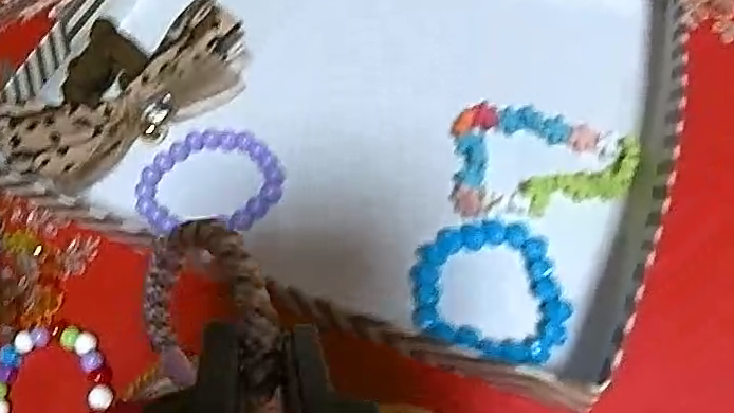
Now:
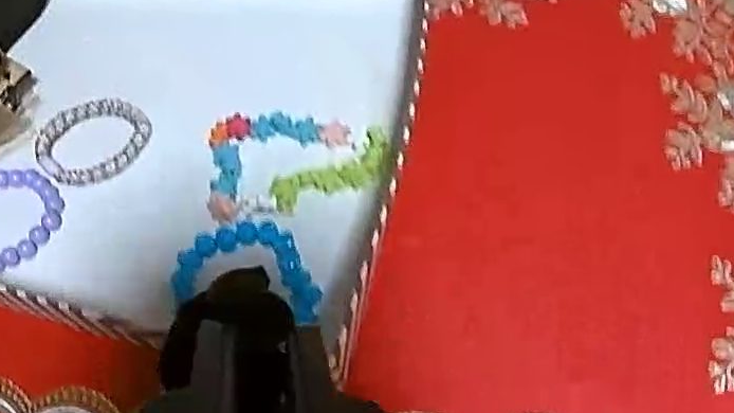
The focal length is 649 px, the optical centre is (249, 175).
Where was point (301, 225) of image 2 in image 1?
[553, 231]
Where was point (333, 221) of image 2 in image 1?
[584, 231]
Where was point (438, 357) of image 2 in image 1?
[674, 385]
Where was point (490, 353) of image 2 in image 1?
[720, 386]
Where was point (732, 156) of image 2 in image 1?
out of view
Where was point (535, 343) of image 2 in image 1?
out of view
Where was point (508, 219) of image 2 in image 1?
out of view
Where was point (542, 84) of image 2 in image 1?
out of view
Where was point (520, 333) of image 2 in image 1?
out of view
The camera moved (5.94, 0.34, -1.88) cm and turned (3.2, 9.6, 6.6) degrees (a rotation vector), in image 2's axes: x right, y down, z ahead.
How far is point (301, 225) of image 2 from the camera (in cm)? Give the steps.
Same point in image 1: (553, 231)
Lens distortion: too large to triangulate
Depth ≈ 27.6 cm
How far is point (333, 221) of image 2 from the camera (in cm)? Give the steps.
Same point in image 1: (584, 231)
Lens distortion: too large to triangulate
Depth ≈ 27.3 cm
